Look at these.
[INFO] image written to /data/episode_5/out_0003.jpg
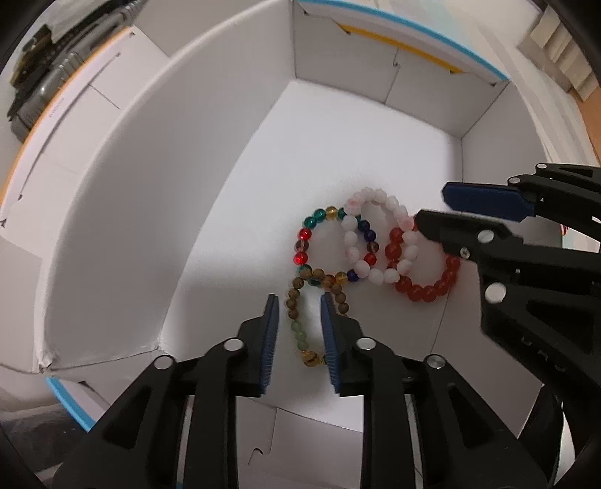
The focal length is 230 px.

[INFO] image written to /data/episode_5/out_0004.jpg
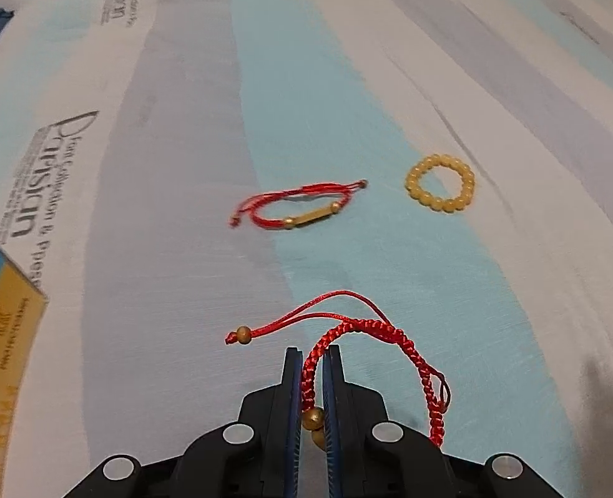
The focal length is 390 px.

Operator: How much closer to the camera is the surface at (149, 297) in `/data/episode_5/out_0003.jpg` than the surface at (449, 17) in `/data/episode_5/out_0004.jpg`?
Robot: 419 millimeters
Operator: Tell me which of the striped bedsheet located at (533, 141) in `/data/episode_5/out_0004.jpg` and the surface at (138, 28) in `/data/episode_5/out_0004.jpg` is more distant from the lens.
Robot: the surface at (138, 28) in `/data/episode_5/out_0004.jpg`
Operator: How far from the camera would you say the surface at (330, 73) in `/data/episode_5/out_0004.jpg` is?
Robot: approx. 423 millimeters
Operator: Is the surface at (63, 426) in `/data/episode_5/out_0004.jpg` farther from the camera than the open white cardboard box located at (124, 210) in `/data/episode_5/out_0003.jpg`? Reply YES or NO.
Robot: YES
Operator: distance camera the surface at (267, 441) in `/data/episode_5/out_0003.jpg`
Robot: approx. 105 millimeters
